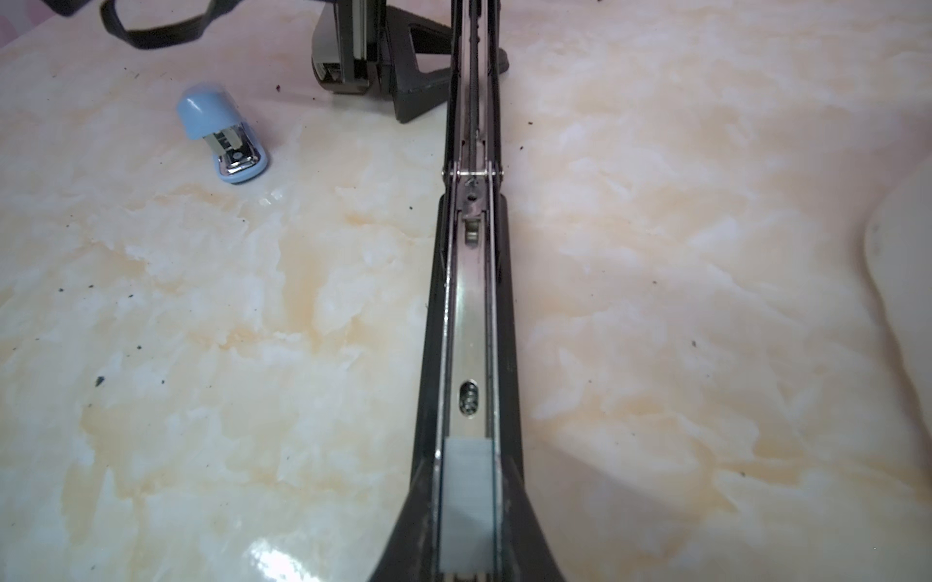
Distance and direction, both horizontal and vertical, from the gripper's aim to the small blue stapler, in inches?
left by 4.9 in, then up by 3.5 in
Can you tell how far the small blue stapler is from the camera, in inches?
6.4 in
